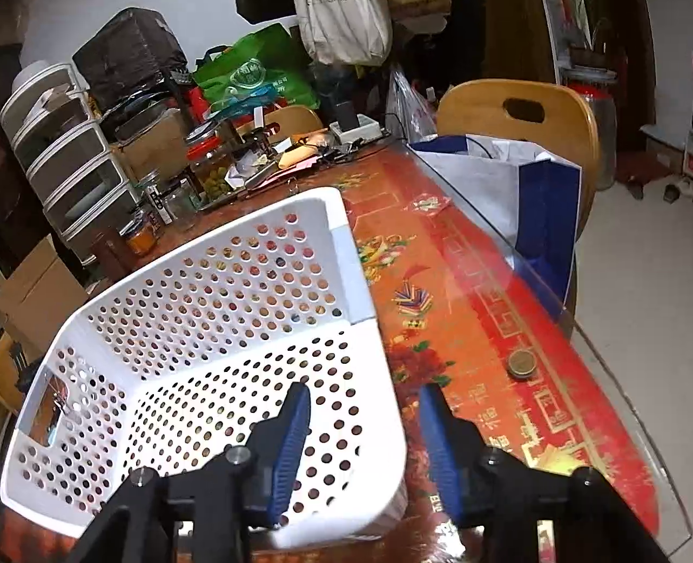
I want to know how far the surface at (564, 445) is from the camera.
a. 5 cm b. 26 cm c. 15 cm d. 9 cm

c. 15 cm

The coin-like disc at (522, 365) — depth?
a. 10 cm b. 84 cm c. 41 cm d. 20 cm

d. 20 cm

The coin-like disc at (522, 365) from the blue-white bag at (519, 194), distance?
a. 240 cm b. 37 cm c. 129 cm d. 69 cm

b. 37 cm

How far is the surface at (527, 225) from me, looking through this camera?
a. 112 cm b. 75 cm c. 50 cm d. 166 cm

c. 50 cm

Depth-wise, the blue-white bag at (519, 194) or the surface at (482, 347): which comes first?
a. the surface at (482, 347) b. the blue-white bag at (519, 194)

a. the surface at (482, 347)

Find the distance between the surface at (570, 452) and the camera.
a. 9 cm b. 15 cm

b. 15 cm

